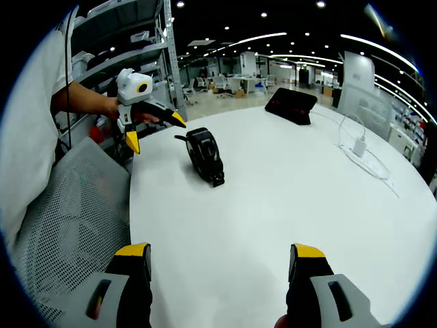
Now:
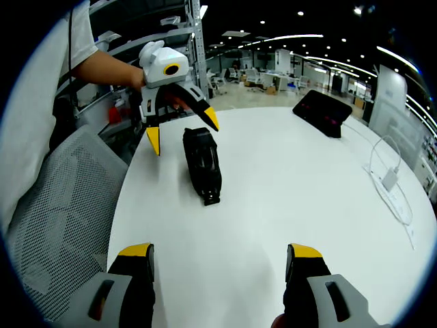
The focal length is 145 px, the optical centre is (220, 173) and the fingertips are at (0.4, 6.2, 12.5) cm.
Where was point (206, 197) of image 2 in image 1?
[213, 180]
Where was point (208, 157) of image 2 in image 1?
[212, 147]
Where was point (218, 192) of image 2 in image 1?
[222, 175]
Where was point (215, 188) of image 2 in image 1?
[219, 172]
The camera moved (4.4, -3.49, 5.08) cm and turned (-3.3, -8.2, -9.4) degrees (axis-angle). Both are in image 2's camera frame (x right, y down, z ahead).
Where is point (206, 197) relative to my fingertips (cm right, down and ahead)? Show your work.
Match in image 1: (213, 180)
Lens distortion: small
Without the rotation = (213, 180) rotated by (3.3, 8.2, 9.4) degrees = (233, 172)
Shift in x = 233 - 206 = 27 px
Pixels from centre = 233 - 220 = 13 px
Depth = (focal length * move right - pixels from centre * move ahead) / shift = (145 * 4.4 - 13 * 5.08) / 27 = (638 - 66.04) / 27 = 571.96 / 27 = 21.2 cm
Right of the camera = (x - centre x) * depth / focal length = (206 - 220) * 21.2 / 145 = -2.0 cm
Down from the camera = (y - centre y) * depth / focal length = (197 - 173) * 21.2 / 145 = 3.5 cm
Offset = (right, down, depth) - fingertips = (-2.0, 3.5, 21.2) - (0.4, 6.2, 12.5) = (-2.4, -2.7, 8.7) cm
Would the fingertips close on that exact spot? no
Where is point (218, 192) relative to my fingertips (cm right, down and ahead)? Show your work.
Match in image 1: (222, 175)
Lens distortion: small
Without the rotation = (222, 175) rotated by (3.3, 8.2, 9.4) degrees = (243, 169)
Shift in x = 243 - 218 = 25 px
Pixels from centre = 243 - 220 = 23 px
Depth = (focal length * move right - pixels from centre * move ahead) / shift = (145 * 4.4 - 23 * 5.08) / 25 = (638 - 116.84) / 25 = 521.16 / 25 = 20.8 cm
Right of the camera = (x - centre x) * depth / focal length = (218 - 220) * 20.8 / 145 = -0.3 cm
Down from the camera = (y - centre y) * depth / focal length = (192 - 173) * 20.8 / 145 = 2.7 cm
Offset = (right, down, depth) - fingertips = (-0.3, 2.7, 20.8) - (0.4, 6.2, 12.5) = (-0.7, -3.5, 8.3) cm
Would the fingertips close on that exact spot? no
